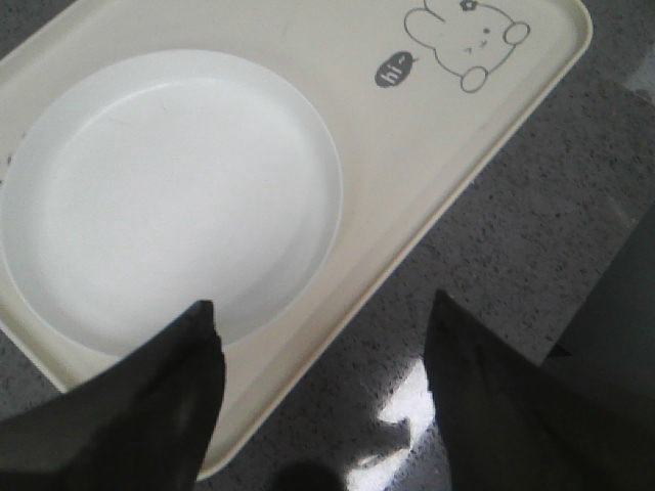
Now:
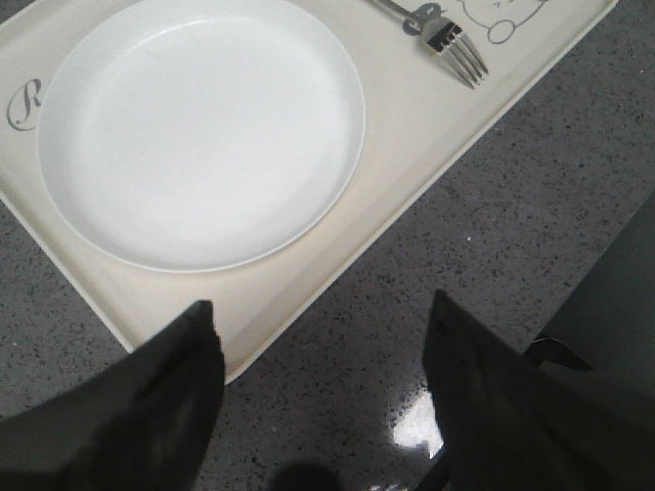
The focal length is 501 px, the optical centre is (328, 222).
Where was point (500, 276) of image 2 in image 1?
hidden
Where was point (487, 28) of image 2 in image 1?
[460, 76]
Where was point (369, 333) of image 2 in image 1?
[358, 405]
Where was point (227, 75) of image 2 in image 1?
[198, 137]
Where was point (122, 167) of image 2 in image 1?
[94, 242]
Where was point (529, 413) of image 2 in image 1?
on the gripper
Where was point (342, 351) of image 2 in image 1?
[331, 425]
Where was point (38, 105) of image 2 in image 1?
[0, 184]
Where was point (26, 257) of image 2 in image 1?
[0, 345]
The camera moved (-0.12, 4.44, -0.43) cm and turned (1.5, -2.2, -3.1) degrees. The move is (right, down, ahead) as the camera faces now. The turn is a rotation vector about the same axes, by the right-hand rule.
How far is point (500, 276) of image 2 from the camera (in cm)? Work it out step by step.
Same point in image 1: hidden, so can't triangulate
Depth ≈ 27.2 cm
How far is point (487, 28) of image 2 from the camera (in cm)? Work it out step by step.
Same point in image 1: (460, 76)
Lens distortion: small
With the camera's turn undone = (460, 76) rotated by (-1.5, 2.2, 3.1) degrees = (487, 96)
Disparity in y = 96 − 28 = 68 px
Pixels from centre = 96 − 222 = -126 px
Depth = (focal length × move down − pixels from centre × move ahead) / disparity = (501 × 4.44 − (-126) × (-0.43)) / 68 = (2224.44 − 54.18) / 68 = 2170.26 / 68 = 31.9 cm
